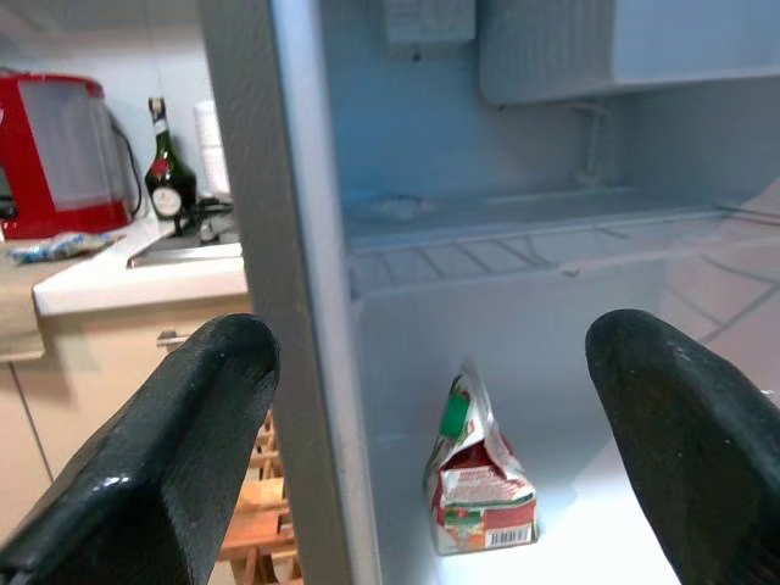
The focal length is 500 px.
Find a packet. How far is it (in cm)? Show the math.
Location: (480, 494)
Endpoints: (459, 372), (490, 547)
Size in the image = sqrt((490 - 459)^2 + (547 - 372)^2) = 178 px
Actual size: about 11.4 cm
Depth = focal length * actual size / size in the image = 500 * 11.4 / 178 = 32.0 cm
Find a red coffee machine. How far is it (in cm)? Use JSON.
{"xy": [63, 183], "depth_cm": 81.0}
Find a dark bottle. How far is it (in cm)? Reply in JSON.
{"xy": [172, 182], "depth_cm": 85.9}
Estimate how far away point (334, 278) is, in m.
0.183
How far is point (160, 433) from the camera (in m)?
0.061
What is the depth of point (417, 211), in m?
0.441
